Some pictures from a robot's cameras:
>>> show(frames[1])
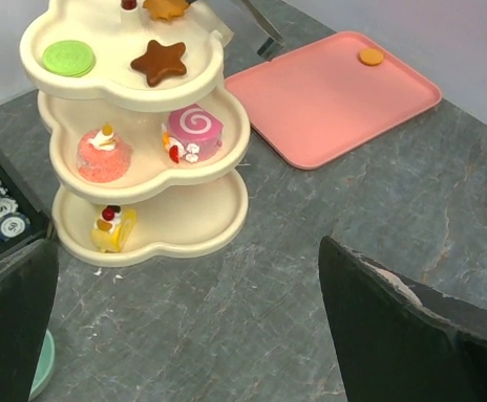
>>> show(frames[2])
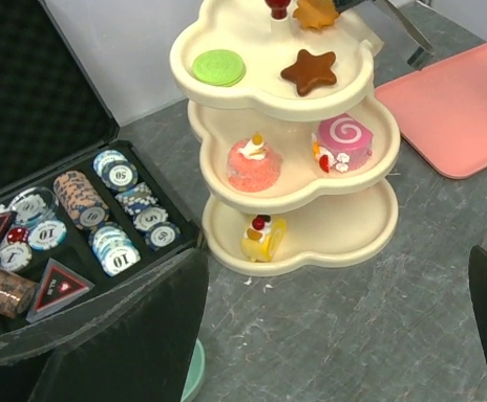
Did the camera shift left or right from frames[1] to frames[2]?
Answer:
left
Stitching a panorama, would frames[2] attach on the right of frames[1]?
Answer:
no
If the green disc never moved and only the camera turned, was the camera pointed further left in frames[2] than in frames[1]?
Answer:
yes
